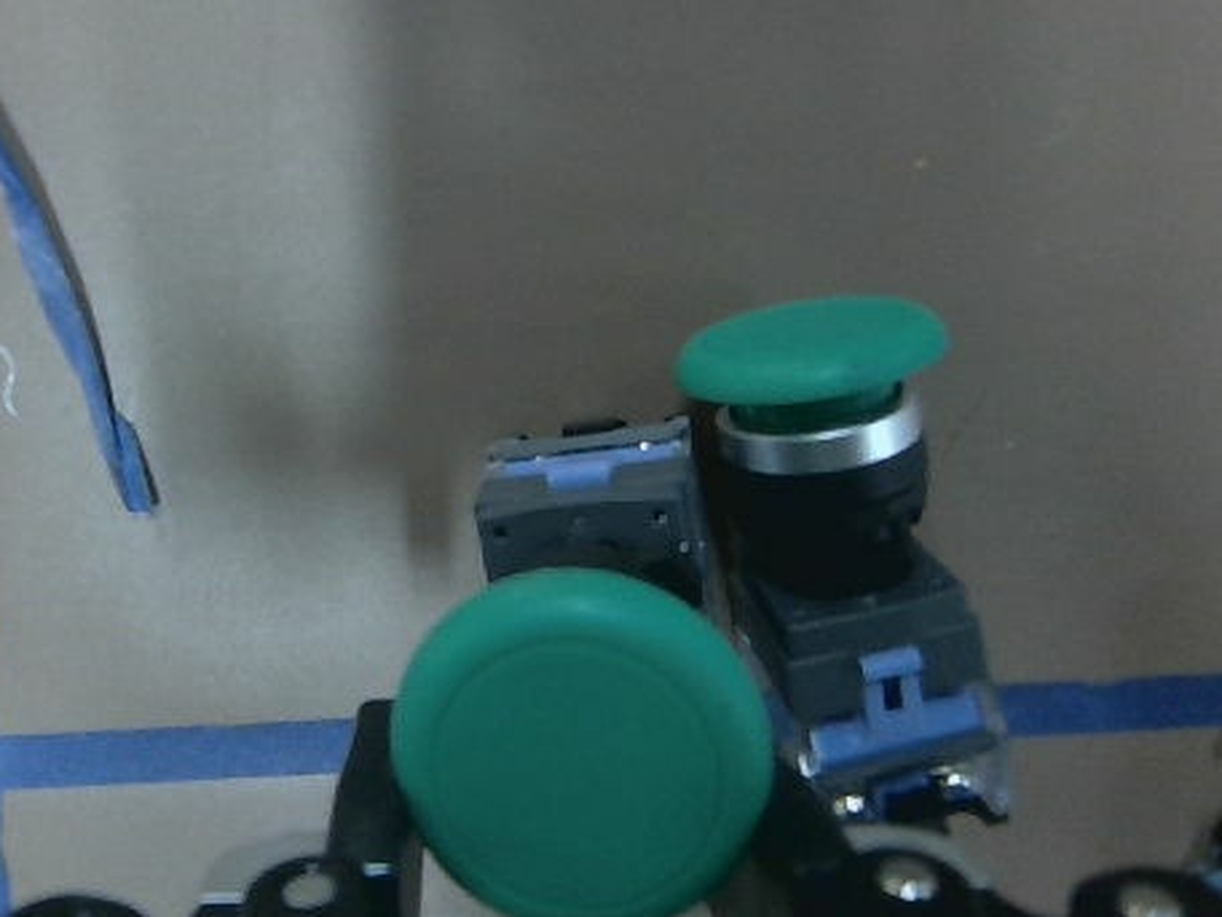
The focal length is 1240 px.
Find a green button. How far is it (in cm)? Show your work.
Pixel: (577, 722)
Edges: (410, 665), (748, 834)
Span in the image = sqrt((748 - 410)**2 + (834 - 665)**2) = 378 px
Real span ~ 3.8 cm
Depth = focal length * real span / span in the image = 1240 * 3.8 / 378 = 12.5 cm
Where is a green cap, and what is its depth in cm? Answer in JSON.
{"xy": [810, 363], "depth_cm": 17.0}
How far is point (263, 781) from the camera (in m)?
0.215
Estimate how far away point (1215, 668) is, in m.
0.216
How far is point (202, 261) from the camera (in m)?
0.203
